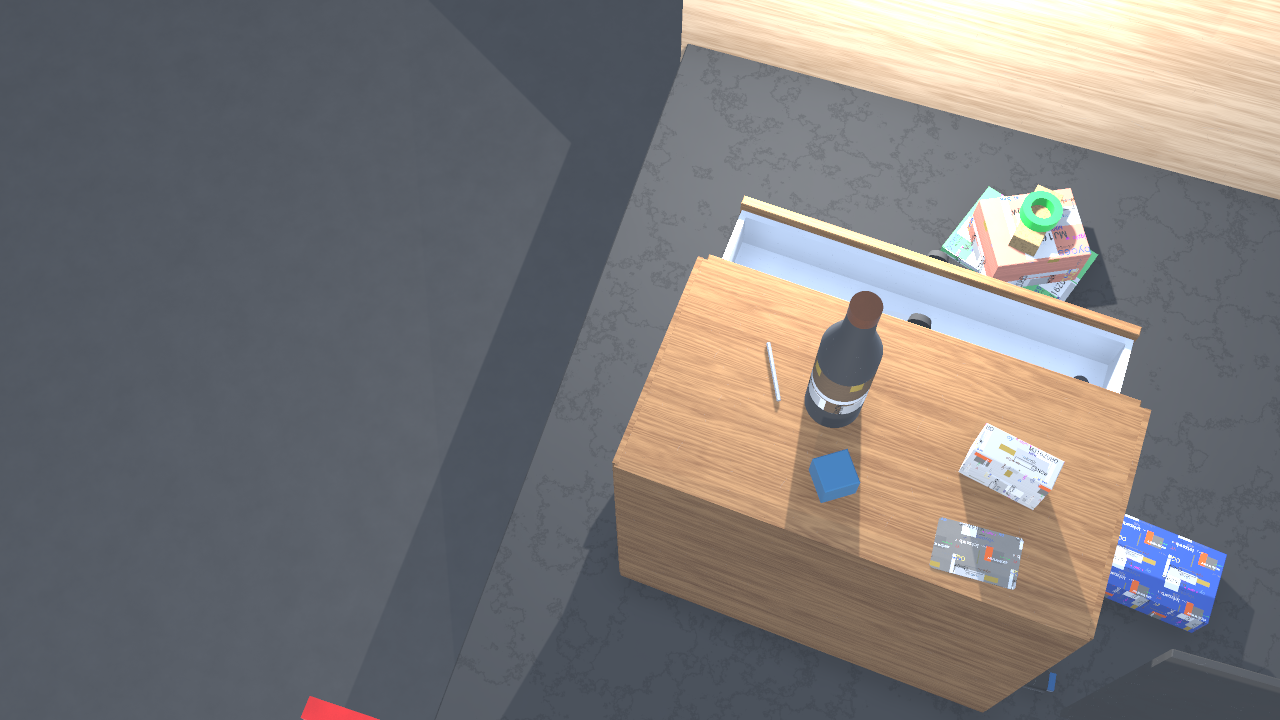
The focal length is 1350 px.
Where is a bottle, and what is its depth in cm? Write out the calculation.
Location: (846, 364)
Opposite edges: (818, 349), (877, 368)
Size in the image = √((877 − 818)² + (368 − 349)²) = 62 px
Physical size ≈ 5.8 cm
Depth = focal length × physical size ÷ size in the image = 1350 × 5.8 ÷ 62 = 126.3 cm
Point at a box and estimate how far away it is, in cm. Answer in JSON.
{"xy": [1017, 265], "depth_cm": 187.6}
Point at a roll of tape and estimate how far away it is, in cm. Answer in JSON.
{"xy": [1046, 202], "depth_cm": 186.1}
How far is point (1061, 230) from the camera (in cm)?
189.2
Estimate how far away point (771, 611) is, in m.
1.67
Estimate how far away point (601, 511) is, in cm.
182.9
